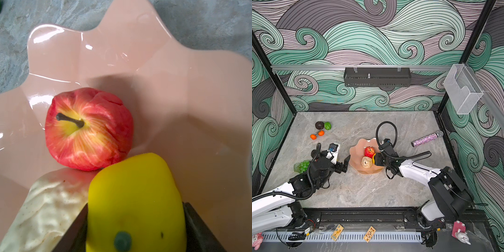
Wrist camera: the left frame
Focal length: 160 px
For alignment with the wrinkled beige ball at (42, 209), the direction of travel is left.
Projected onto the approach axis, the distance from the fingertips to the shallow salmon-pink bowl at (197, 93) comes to four centimetres.
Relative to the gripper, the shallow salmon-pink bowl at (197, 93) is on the right.
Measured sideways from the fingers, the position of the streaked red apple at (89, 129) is three centimetres left.
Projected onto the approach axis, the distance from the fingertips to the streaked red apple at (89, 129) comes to three centimetres.
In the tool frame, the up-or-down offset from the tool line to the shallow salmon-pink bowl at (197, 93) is six centimetres up.
